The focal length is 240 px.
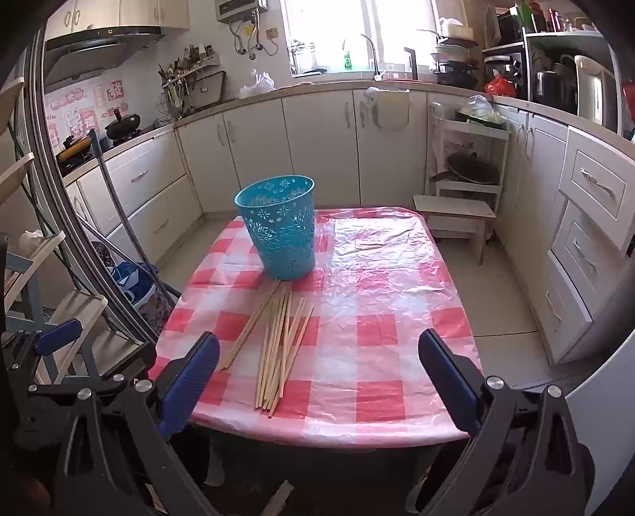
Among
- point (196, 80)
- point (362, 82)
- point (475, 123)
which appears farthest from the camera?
point (196, 80)

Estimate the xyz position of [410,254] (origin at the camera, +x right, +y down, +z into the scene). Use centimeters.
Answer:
(17.8, -2.3, 45.2)

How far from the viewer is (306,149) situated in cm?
122.6

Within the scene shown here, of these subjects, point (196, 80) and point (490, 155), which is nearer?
point (490, 155)

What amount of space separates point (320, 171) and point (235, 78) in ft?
3.650

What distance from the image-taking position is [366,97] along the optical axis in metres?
0.977

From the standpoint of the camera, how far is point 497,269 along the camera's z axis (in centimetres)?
93.6

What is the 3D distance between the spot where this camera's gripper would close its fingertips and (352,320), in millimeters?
238

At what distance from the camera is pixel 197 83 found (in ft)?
4.285

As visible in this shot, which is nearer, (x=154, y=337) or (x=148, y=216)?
(x=154, y=337)

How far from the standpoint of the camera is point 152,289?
0.747 metres

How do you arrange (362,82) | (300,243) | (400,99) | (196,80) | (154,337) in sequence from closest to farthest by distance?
1. (300,243)
2. (154,337)
3. (400,99)
4. (362,82)
5. (196,80)

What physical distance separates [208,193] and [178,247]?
1.369 ft

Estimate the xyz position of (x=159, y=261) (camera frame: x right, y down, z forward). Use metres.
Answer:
(-0.958, -0.025, 1.245)

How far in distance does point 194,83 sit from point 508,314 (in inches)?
95.16

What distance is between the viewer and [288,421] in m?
0.242

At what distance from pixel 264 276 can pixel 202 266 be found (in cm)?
16.4

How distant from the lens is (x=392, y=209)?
0.580 metres

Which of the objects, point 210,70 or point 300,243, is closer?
point 300,243

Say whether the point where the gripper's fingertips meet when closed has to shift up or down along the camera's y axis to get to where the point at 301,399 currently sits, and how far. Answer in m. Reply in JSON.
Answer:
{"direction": "down", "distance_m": 0.126}

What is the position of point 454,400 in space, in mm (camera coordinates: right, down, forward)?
(52, 52, 73)

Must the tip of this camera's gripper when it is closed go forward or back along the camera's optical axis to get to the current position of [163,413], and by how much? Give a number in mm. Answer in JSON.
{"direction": "back", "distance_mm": 69}

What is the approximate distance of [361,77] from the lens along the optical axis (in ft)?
4.322

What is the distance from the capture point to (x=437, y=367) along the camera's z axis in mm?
90

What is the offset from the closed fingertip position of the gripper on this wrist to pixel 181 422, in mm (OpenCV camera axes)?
(-54, 25, -60)

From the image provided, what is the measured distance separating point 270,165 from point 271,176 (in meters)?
0.067

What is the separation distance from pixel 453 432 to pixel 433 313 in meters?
0.185
